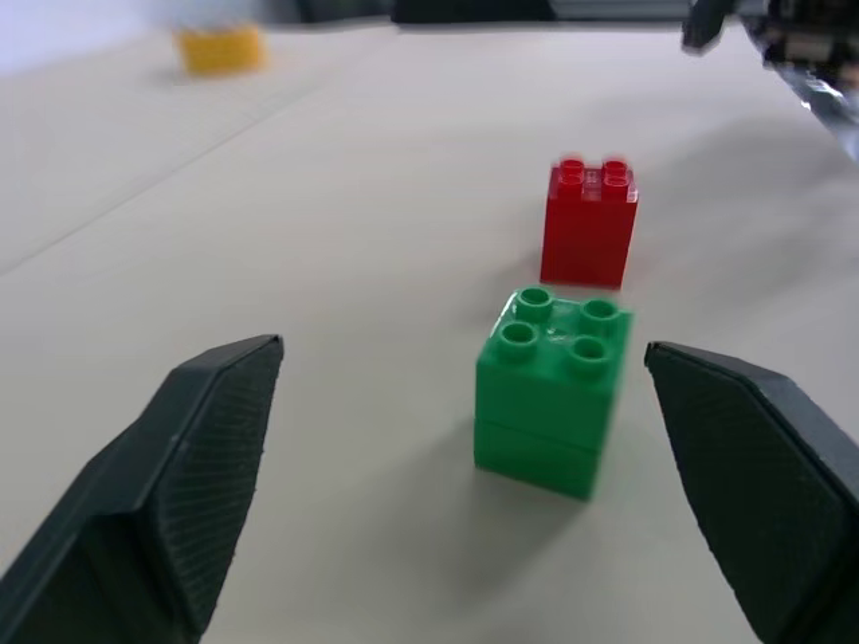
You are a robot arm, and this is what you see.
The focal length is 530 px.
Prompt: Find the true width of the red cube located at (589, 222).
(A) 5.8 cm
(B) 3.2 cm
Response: (B)

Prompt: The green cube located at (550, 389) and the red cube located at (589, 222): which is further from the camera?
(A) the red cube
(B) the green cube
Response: (A)

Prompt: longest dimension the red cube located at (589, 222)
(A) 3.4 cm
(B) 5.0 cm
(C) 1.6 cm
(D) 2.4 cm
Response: (B)

